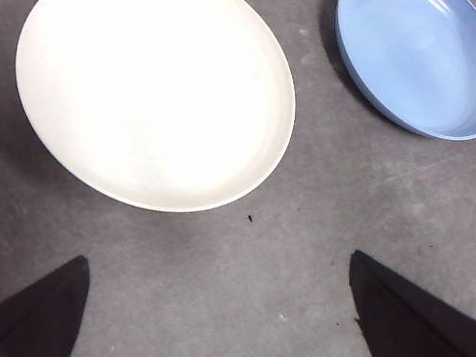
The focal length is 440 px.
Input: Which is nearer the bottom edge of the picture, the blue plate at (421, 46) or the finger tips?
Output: the finger tips
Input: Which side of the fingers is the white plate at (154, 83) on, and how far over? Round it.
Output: left by 5 centimetres
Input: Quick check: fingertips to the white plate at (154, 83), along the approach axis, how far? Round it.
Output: 23 centimetres
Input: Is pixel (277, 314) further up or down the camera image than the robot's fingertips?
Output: down
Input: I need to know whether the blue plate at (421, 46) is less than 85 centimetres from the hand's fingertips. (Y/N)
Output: Y
